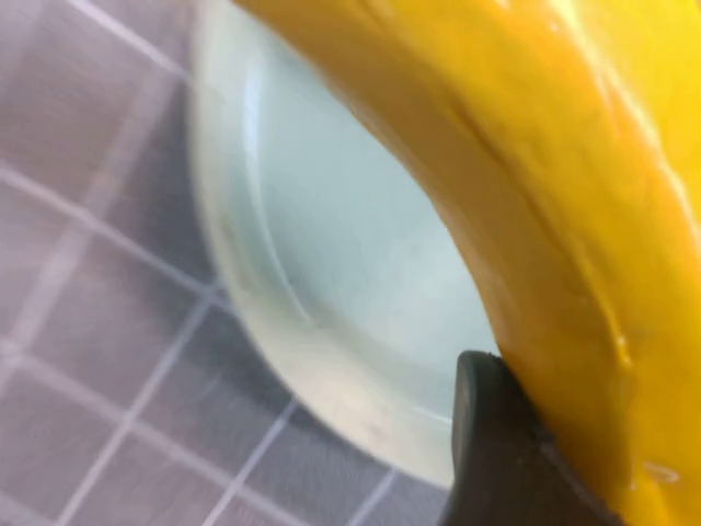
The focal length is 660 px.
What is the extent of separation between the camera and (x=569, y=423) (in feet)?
0.284

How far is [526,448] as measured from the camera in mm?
83

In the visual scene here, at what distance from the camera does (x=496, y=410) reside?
93 millimetres

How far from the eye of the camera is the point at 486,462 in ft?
0.257

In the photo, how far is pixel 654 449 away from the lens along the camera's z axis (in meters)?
0.079

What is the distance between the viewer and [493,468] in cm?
7.7

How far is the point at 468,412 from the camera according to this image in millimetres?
93
